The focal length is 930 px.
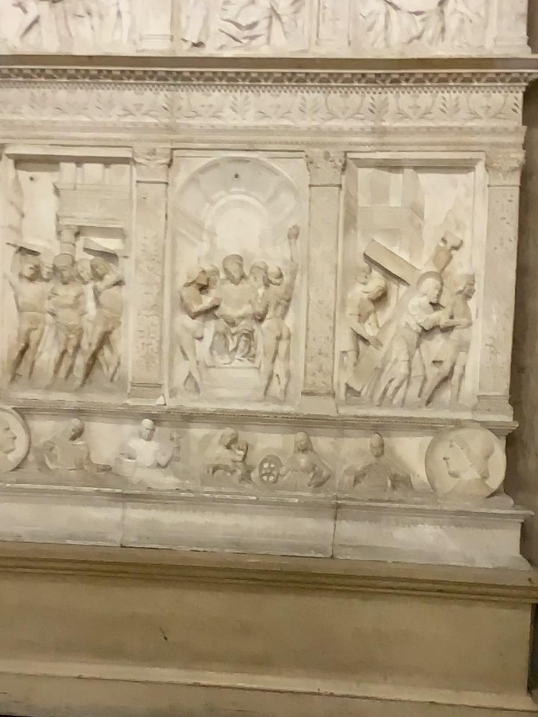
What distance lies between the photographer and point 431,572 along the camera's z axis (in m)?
3.97

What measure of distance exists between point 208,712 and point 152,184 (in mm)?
2332

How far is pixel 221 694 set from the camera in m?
3.96

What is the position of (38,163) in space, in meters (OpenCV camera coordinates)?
(-1.04, -0.88, 4.22)

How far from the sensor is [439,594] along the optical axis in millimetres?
3968

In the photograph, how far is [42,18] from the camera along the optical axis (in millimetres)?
4220

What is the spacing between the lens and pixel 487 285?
4.12 metres

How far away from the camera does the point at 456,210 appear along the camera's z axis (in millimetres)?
4125

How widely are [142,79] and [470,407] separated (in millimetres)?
2030

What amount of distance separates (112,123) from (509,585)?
8.74ft

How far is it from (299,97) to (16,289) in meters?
1.52

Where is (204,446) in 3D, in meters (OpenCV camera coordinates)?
(-0.29, 0.39, 4.15)

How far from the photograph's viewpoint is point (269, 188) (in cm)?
418

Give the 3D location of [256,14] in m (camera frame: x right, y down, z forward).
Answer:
(-0.06, -1.49, 4.14)

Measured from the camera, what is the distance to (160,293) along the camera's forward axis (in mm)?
4207

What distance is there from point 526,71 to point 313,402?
169cm

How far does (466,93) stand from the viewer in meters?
4.08

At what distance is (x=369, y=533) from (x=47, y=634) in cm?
150
